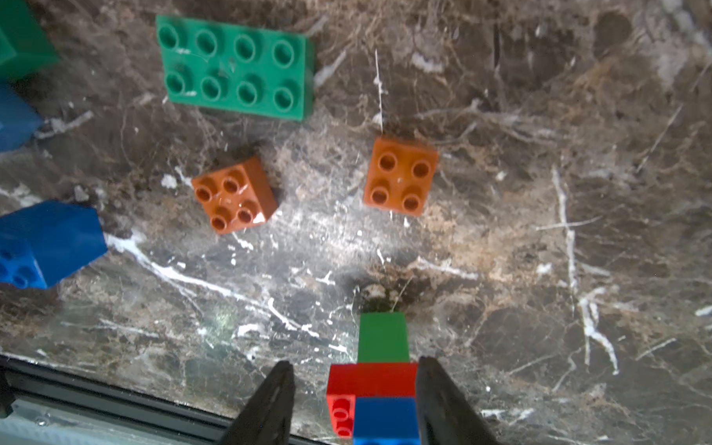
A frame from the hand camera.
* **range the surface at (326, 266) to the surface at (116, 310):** 18 cm.
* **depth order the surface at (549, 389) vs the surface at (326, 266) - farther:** The surface at (549, 389).
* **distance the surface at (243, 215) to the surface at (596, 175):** 19 cm.
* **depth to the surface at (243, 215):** 14 cm.
